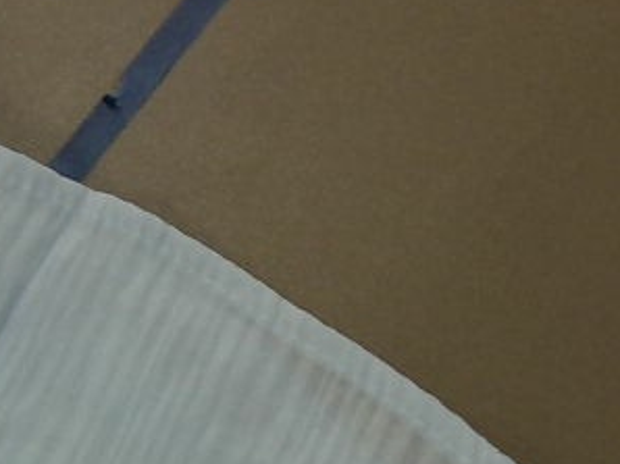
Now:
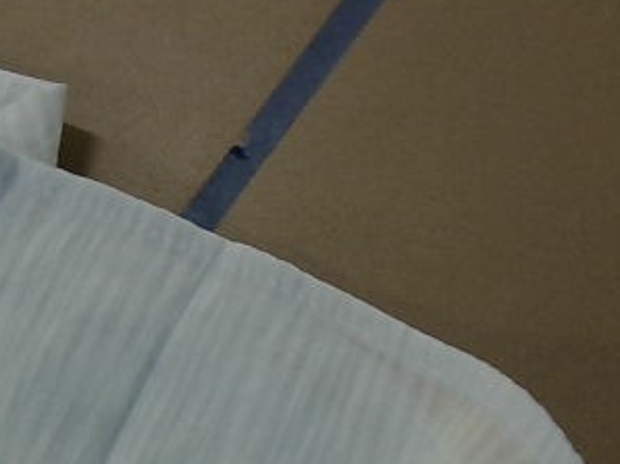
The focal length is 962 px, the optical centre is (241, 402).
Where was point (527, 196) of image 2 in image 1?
[402, 155]
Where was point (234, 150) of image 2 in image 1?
[105, 99]
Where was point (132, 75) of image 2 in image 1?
[2, 17]
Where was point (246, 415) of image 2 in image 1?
[104, 374]
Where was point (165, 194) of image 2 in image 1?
[32, 144]
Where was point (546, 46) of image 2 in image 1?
[427, 2]
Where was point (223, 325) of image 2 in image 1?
[84, 280]
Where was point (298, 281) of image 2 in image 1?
[164, 236]
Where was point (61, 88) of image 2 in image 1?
out of view
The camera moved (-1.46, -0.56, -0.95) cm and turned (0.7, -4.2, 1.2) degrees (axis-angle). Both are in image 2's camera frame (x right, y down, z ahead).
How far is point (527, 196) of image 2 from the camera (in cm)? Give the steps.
Match in image 1: (402, 155)
Lens distortion: small
With the camera's turn undone = (402, 155) rotated by (-0.7, 4.2, -1.2) degrees = (470, 160)
Parallax in x = 470 - 527 = -57 px
Pixels from centre = 470 - 241 = 229 px
Depth = (focal length * move right - pixels from centre * move ahead) / parallax = (962 * (-1.46) - 229 * (-0.95)) / (-57) = (-1404.52 - (-217.55)) / (-57) = -1186.97 / (-57) = 20.8 cm
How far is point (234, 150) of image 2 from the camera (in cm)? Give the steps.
Match in image 1: (105, 99)
Lens distortion: small
With the camera's turn undone = (105, 99) rotated by (-0.7, 4.2, -1.2) degrees = (171, 116)
Parallax in x = 171 - 234 = -63 px
Pixels from centre = 171 - 241 = -70 px
Depth = (focal length * move right - pixels from centre * move ahead) / parallax = (962 * (-1.46) - (-70) * (-0.95)) / (-63) = (-1404.52 - 66.5) / (-63) = -1471.02 / (-63) = 23.3 cm
